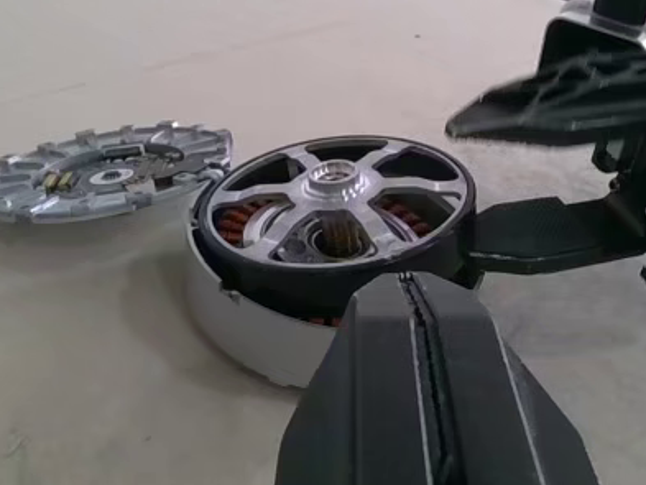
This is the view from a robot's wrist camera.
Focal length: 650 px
depth at the point at (535, 308)	8.2 inches
excess range of the lid located at (101, 168) relative to the rotor located at (336, 199)	1.8 inches
viewer distance to the housing located at (253, 318)	6.5 inches
the point at (597, 96)-the point at (441, 334) closer to camera	the point at (441, 334)
depth to the point at (188, 160)	8.7 inches
the point at (562, 378) range from camera	7.3 inches
the point at (58, 398) camera range	6.3 inches
